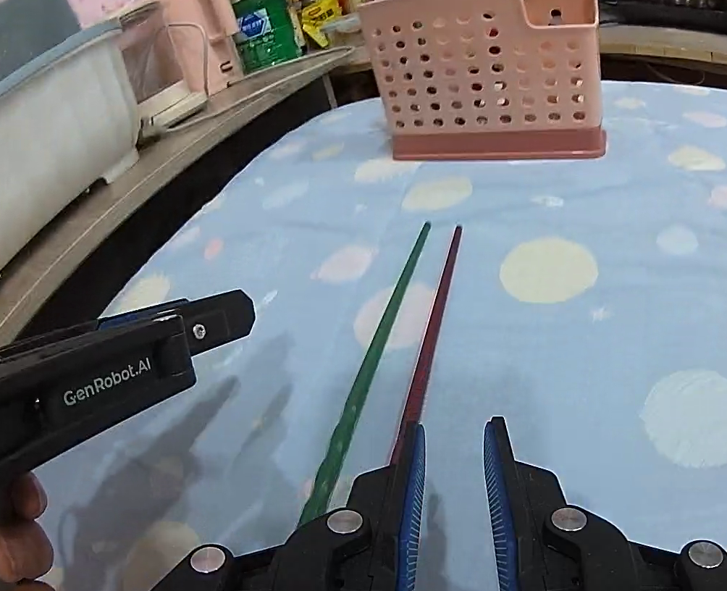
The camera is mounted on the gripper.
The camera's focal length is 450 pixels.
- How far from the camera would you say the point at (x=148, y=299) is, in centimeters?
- Roughly 34.3 centimeters from the viewpoint.
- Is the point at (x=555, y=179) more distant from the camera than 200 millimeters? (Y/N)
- Y
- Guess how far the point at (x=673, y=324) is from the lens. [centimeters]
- 16.7 centimeters from the camera.
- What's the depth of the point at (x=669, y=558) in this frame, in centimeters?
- The camera is 5.6 centimeters from the point at (x=669, y=558).
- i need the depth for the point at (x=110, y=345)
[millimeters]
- 94 millimeters.
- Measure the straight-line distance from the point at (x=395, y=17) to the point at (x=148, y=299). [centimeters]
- Estimated: 29.4 centimeters.
